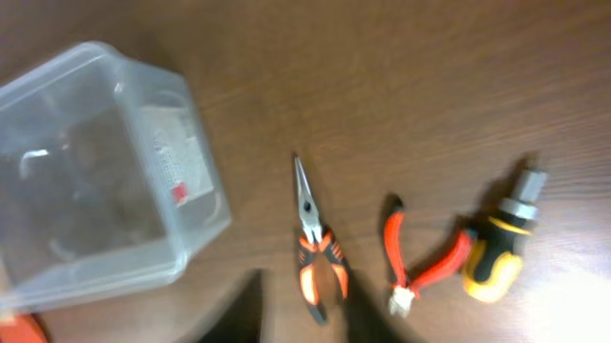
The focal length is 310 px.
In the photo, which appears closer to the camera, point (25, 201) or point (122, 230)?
point (122, 230)

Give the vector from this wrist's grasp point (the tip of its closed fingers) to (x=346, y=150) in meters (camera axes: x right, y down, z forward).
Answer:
(0.039, -0.053, 0.185)

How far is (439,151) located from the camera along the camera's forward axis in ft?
0.85

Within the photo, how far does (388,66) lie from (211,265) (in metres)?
0.27

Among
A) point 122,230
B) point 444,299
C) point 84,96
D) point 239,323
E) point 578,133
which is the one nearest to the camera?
point 239,323

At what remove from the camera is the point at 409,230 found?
27.7 cm

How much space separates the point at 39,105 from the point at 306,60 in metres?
0.29

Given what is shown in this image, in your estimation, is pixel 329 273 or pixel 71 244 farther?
pixel 71 244

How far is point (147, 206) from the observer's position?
35.4 centimetres

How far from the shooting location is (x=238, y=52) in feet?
0.96

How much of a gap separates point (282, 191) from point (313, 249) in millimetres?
62

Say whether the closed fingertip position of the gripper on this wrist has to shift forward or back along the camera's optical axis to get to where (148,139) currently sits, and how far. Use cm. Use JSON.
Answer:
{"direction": "forward", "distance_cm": 13.4}

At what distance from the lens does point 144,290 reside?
380mm

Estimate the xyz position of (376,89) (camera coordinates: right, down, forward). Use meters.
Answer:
(0.063, -0.069, 0.263)

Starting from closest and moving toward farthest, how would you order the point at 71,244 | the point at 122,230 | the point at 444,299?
the point at 444,299, the point at 122,230, the point at 71,244

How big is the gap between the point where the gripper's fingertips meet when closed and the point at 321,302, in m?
0.24

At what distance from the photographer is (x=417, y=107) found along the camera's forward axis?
0.26 meters

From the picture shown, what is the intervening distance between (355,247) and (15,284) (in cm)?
50.4

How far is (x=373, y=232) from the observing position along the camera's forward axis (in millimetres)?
286

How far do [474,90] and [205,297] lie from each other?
13.52 inches

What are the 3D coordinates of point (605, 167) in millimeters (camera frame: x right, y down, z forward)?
(224, -2, 228)

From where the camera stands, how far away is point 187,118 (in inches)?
11.48

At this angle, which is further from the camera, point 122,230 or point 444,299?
point 122,230

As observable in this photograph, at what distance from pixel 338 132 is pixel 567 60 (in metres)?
0.18

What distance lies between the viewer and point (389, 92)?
0.26 meters

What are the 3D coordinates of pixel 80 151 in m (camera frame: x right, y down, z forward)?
(-0.266, -0.023, 0.368)

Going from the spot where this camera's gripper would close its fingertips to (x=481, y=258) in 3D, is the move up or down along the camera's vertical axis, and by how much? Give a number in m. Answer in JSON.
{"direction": "down", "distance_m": 0.034}
